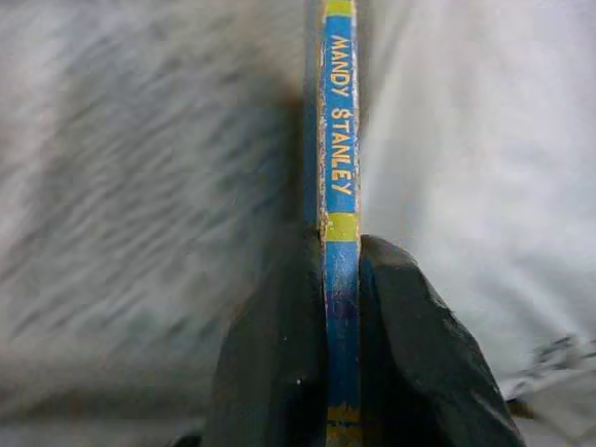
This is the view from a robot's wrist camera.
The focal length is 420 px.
What's the camera's distance to the point at (440, 89)? Roughly is fine. Tell me briefly.
Answer:
Close to 23 centimetres.
Please tell me the depth of the point at (590, 43) as seen from the camera. Roughly is fine. Tell me briefly.
Answer:
Depth: 24 centimetres.
closer to camera: the point at (325, 388) or the point at (573, 72)? Tell me briefly.
Answer:
The point at (325, 388).
From this vantage point, how far off is the point at (67, 138)? Roughly is fine. Tell me briefly.
Answer:
Close to 14 centimetres.
Range to the point at (199, 257)? Roughly is fine. Tell me briefly.
Answer:
It's about 18 centimetres away.
